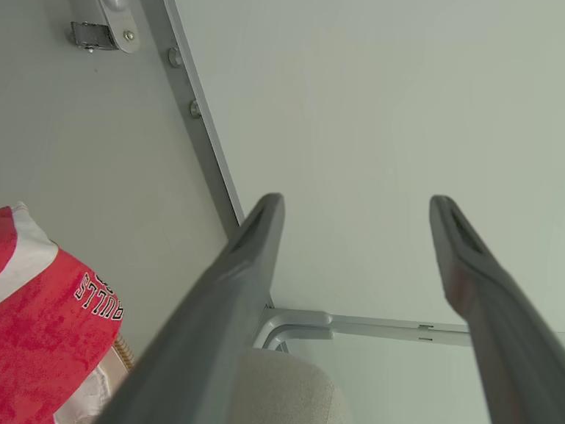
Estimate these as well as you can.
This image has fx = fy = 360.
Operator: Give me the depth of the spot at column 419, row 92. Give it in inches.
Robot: 21.1 in
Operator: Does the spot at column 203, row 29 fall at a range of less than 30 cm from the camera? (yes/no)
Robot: no
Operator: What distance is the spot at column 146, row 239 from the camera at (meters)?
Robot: 0.690 m
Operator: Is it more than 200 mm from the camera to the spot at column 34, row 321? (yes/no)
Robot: yes
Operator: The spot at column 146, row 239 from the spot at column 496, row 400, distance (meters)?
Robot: 0.684 m
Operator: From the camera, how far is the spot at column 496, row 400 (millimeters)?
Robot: 63 mm
